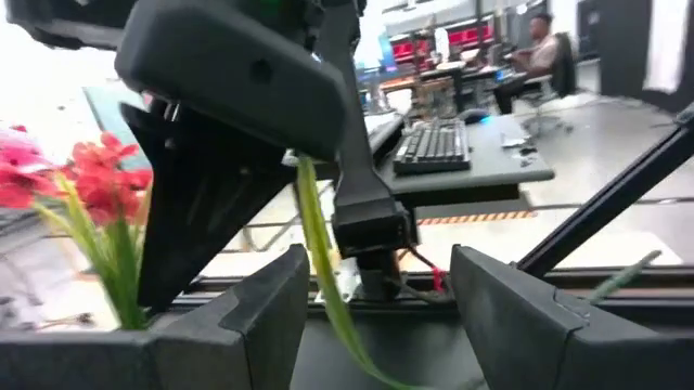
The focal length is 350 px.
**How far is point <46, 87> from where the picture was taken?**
Approx. 425.6 centimeters

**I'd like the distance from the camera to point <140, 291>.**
Approx. 13.4 centimeters

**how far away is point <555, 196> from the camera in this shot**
Approx. 241.9 centimeters

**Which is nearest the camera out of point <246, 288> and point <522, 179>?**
Point <246, 288>

